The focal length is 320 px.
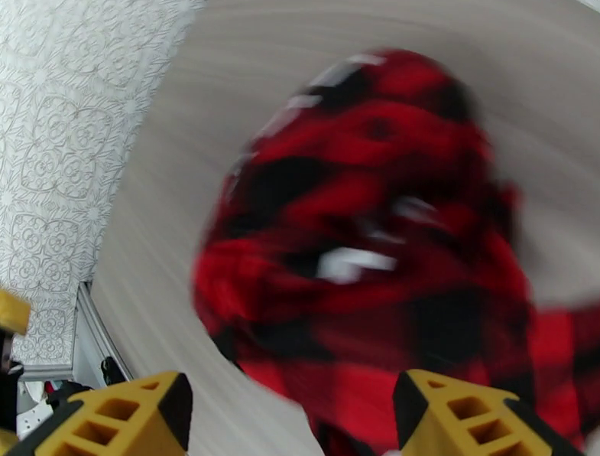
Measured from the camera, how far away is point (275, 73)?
0.319m

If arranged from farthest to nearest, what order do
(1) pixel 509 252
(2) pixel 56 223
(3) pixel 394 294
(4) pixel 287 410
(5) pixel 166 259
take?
1. (2) pixel 56 223
2. (5) pixel 166 259
3. (4) pixel 287 410
4. (1) pixel 509 252
5. (3) pixel 394 294

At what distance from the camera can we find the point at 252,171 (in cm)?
16.2

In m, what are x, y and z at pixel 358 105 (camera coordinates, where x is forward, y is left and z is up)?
(0.152, -0.029, 0.061)

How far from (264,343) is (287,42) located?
0.313 metres

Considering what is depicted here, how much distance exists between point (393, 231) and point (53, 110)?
0.574m

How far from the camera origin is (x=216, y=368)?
32.2 centimetres

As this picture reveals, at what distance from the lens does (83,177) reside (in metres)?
0.506

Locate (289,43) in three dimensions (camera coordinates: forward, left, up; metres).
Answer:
(0.314, 0.012, 0.204)

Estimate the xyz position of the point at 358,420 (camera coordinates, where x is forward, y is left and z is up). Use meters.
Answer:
(0.133, -0.028, -0.093)

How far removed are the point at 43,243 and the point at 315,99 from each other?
2.038 ft

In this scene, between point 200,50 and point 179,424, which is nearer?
point 179,424

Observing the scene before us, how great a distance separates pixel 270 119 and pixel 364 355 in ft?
0.829

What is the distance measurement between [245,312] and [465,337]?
0.104 meters

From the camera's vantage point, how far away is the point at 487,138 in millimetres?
200

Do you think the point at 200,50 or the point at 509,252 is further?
the point at 200,50

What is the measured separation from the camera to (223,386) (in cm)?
31.4

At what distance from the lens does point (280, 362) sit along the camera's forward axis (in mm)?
149

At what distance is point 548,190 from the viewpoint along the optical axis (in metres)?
0.172

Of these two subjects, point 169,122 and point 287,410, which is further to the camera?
point 169,122

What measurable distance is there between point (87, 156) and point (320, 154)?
54.4cm

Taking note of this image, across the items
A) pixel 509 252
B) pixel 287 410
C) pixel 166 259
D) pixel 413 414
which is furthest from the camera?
pixel 166 259

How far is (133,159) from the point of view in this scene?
0.477 meters
